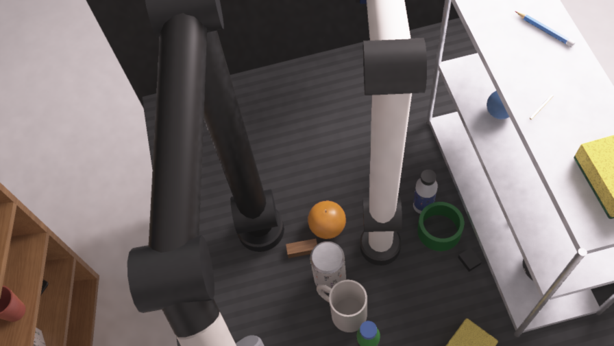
What's the distance from my viewpoint to the bottle at (368, 334)? Somewhere near 1.10 m.
what depth is pixel (331, 271) at Pixel (331, 271) sits about 1.18 m away.
The block at (301, 248) from pixel (461, 158), distance? They're about 0.41 m apart.
Please tell me the depth of pixel (539, 189) as seen from the camera. Its depth is about 1.12 m.
